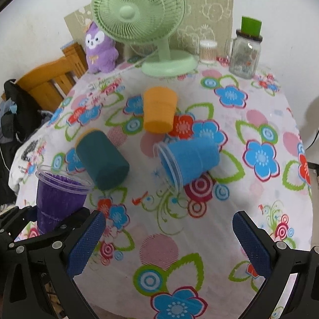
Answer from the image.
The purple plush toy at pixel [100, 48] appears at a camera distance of 0.388 metres.
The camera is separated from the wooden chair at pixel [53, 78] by 0.566 metres.
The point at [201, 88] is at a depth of 0.345 metres.
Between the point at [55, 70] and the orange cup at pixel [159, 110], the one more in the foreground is the orange cup at pixel [159, 110].
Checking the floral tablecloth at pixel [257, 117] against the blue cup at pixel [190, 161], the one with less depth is the blue cup.
